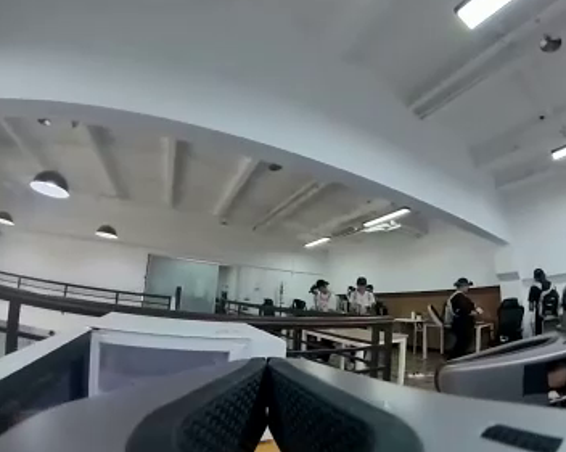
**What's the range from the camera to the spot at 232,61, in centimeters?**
Its depth is about 174.3cm.

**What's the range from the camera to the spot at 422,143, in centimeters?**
Its depth is about 264.3cm.

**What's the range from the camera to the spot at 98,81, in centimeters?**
Its depth is about 123.8cm.

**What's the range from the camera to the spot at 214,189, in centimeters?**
Its depth is about 495.2cm.

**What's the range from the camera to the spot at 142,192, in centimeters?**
Its depth is about 475.5cm.

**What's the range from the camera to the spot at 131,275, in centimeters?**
Its depth is about 449.9cm.

